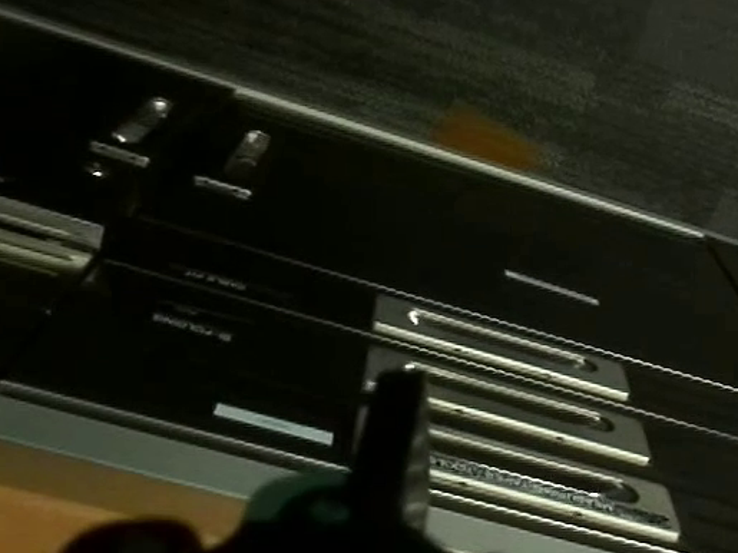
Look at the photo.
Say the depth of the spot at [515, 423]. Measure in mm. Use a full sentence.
The camera sees the spot at [515, 423] at a depth of 702 mm.
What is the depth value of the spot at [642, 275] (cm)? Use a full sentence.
The distance between the lens and the spot at [642, 275] is 106.4 cm.
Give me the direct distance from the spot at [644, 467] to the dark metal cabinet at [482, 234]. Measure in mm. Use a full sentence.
The distance from the spot at [644, 467] to the dark metal cabinet at [482, 234] is 379 mm.
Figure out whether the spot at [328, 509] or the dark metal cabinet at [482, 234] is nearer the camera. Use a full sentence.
Between the dark metal cabinet at [482, 234] and the spot at [328, 509], the one closer to the camera is the spot at [328, 509].
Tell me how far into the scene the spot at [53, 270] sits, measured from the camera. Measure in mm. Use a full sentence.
The z-distance from the camera to the spot at [53, 270] is 716 mm.
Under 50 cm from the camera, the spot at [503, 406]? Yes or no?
No.
